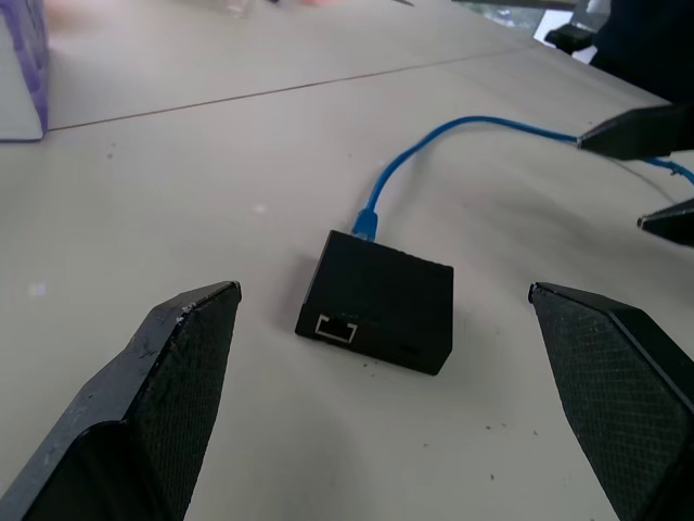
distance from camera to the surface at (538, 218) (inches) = 10
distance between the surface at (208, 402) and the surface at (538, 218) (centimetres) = 23
